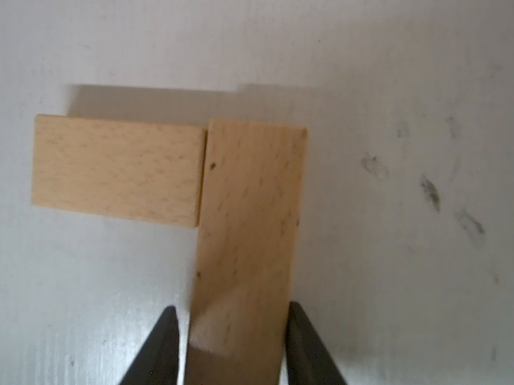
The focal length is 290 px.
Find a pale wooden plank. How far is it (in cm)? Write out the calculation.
Location: (112, 168)
Opposite edges: (113, 216), (120, 121)
Span in the image = sqrt((120 - 113)^2 + (216 - 121)^2) = 95 px
True span: about 2.8 cm
Depth = focal length * true span / span in the image = 290 * 2.8 / 95 = 8.5 cm
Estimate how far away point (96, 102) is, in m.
0.109
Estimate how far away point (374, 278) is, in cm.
9.7
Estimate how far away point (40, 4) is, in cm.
11.2
